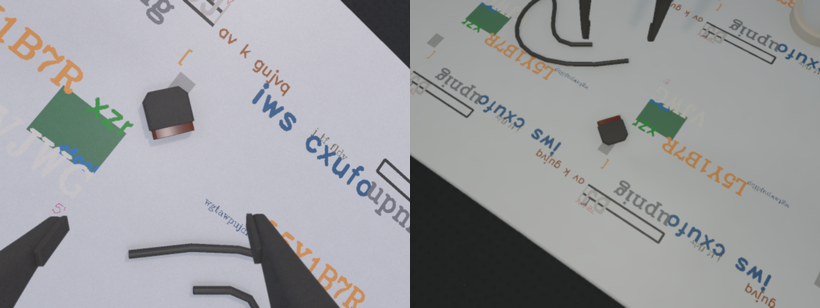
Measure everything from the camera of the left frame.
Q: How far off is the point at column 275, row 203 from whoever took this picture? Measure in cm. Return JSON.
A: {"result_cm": 25}
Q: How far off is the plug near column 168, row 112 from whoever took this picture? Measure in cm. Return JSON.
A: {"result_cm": 22}
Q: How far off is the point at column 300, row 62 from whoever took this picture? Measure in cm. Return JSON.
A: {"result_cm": 25}
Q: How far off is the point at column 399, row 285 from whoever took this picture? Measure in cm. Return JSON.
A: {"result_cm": 27}
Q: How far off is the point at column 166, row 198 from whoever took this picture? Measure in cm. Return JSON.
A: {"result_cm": 23}
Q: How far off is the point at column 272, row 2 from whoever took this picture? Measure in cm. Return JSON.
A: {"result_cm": 24}
